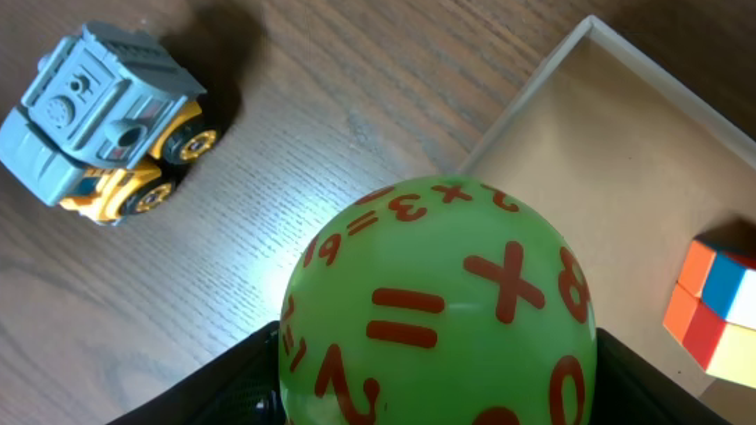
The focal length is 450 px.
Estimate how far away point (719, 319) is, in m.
0.192
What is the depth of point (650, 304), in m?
0.241
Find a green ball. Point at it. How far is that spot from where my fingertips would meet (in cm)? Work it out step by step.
Where the fingertips would meet: pixel (433, 360), depth ≈ 9.5 cm
Green ball: pixel (436, 354), depth ≈ 6.8 cm
Forward = object depth − fingertip depth = 6.8 − 9.5 = -2.7 cm
Right of the fingertips ≈ 0.1 cm
Down from the fingertips ≈ -1.1 cm
Distance = √(forward² + right² + down²) = √((-2.7)² + 0.1² + (-1.1)²) = 2.9 cm
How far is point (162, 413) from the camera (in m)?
0.064
